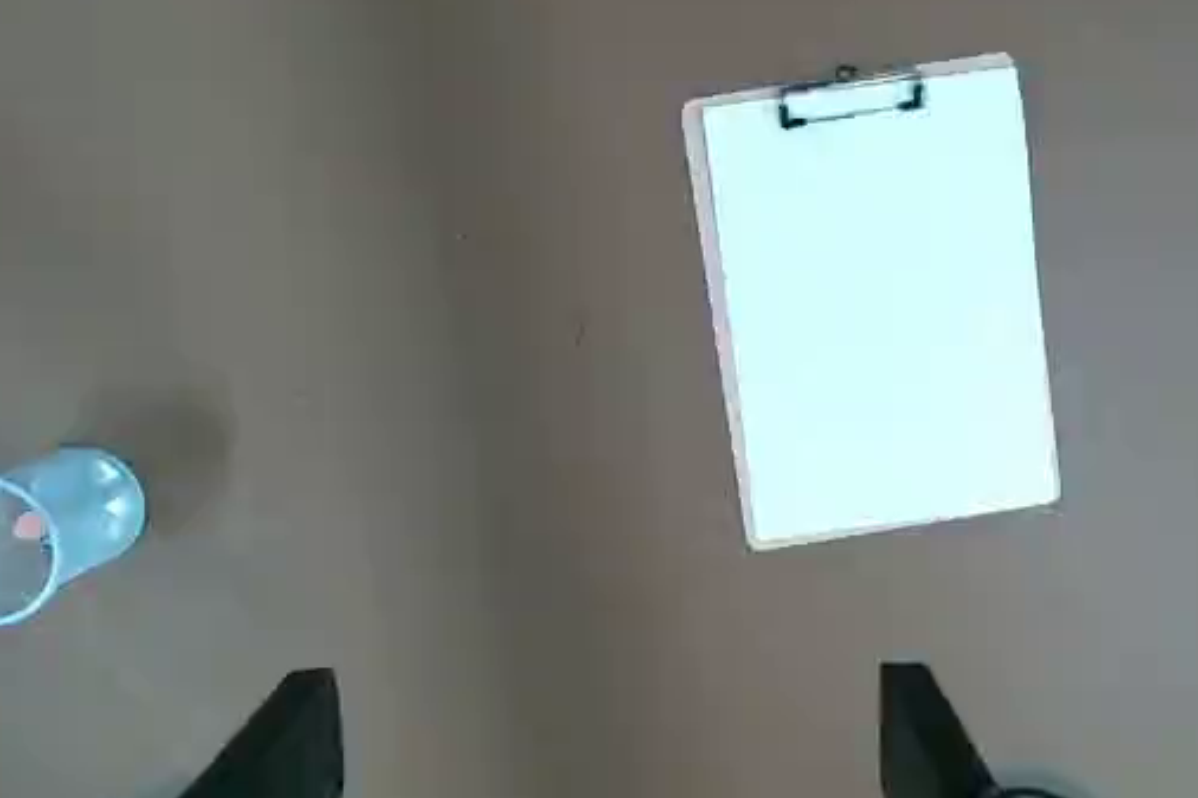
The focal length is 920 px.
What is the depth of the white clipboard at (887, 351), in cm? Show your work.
True size ≈ 30.4 cm
Endpoints: (847, 82), (914, 525)
Size in pixels = √((914 − 847)² + (525 − 82)²) = 448 px
Distance = focal length × true size ÷ size in pixels = 920 × 30.4 ÷ 448 = 62.4 cm
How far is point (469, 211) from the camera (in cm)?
60.7
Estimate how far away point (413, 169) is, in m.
0.603
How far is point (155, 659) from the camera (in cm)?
63.5
